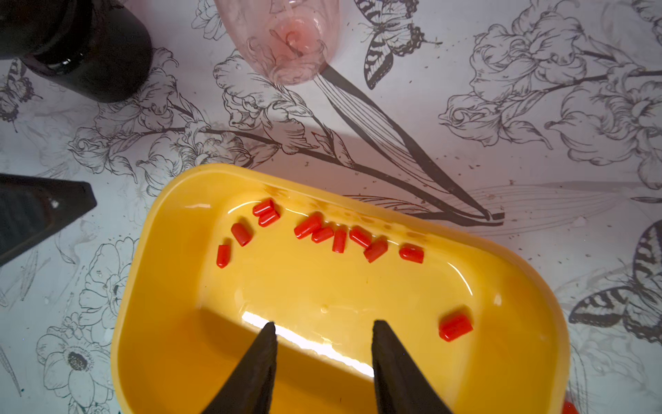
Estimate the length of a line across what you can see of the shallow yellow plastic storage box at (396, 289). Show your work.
True span: about 24.2 cm
Edges: (126, 289), (549, 289)
Span in the image = 549 - 126 = 423 px
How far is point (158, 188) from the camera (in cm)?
22.6
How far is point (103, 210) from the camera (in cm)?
23.3
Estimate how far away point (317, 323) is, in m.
0.19
